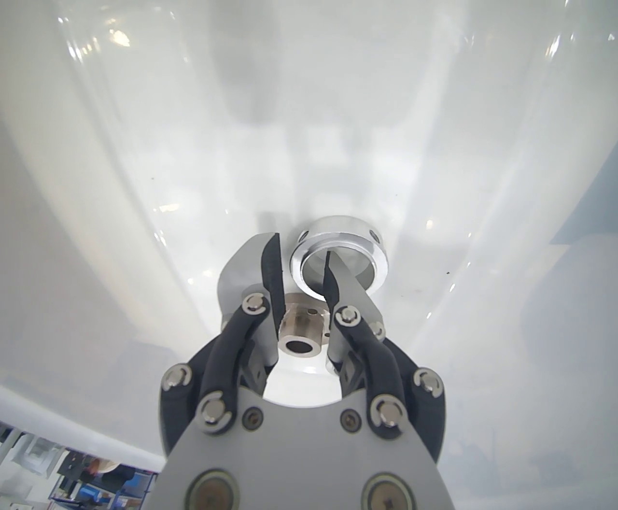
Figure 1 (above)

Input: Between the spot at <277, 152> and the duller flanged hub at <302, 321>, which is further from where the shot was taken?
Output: duller flanged hub at <302, 321>
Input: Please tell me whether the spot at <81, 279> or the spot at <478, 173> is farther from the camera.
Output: spot at <81, 279>
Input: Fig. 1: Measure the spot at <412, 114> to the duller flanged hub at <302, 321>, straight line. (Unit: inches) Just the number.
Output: 4.8
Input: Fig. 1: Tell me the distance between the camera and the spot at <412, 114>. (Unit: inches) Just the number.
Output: 3.2
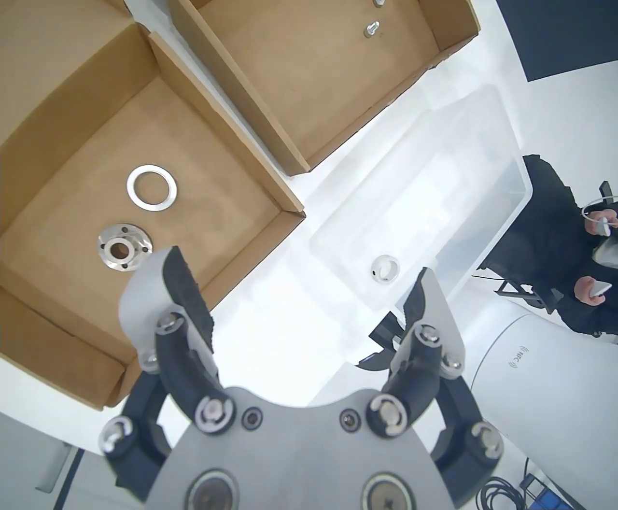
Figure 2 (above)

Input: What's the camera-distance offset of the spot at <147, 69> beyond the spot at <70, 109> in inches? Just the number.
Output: 1.2
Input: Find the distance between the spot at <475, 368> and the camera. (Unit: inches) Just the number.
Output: 14.9
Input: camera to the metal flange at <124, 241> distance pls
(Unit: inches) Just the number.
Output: 9.7
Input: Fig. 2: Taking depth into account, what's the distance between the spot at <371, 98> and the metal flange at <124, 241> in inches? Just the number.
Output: 14.4
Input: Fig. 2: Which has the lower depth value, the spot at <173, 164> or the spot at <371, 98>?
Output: spot at <173, 164>
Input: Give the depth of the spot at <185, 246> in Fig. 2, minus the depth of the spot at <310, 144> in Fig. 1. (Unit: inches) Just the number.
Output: 7.6
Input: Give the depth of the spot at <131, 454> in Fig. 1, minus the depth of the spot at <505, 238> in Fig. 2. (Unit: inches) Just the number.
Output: -30.5
